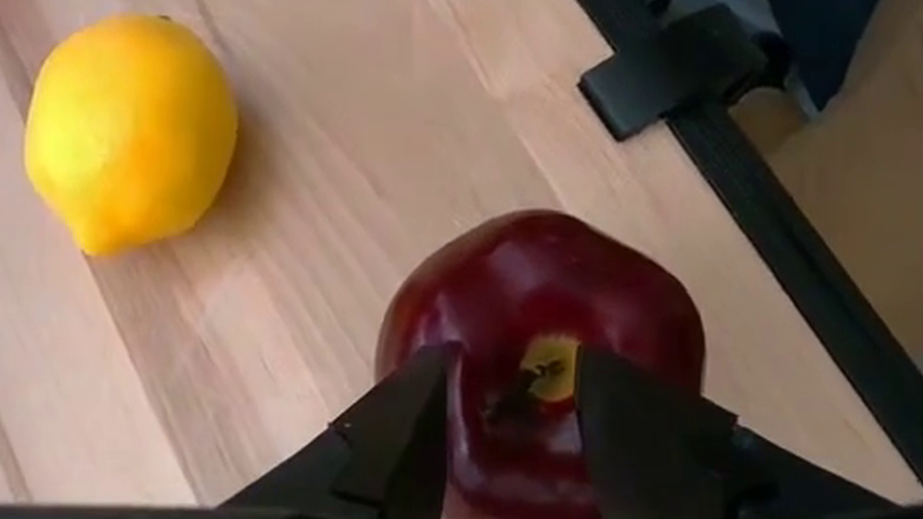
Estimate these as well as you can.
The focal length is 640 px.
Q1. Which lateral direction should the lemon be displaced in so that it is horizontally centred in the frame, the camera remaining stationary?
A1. right

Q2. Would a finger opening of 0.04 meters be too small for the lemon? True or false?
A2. true

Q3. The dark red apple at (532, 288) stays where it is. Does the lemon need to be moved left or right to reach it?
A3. right

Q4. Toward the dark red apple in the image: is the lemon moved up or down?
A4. down

